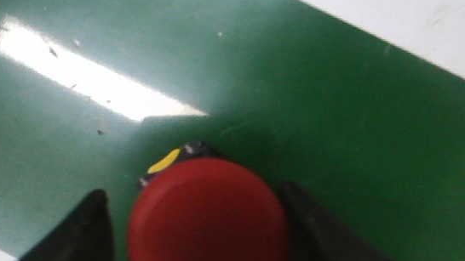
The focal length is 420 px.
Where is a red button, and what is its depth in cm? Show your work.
Pixel: (208, 243)
Edge pixels: (127, 238), (287, 238)
Apparent size = 287 − 127 = 160 px
Physical size ≈ 3.8 cm
Depth = focal length × physical size ÷ apparent size = 420 × 3.8 ÷ 160 = 10.0 cm
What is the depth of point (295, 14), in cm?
17.5
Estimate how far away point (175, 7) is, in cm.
17.5
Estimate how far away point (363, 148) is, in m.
0.172
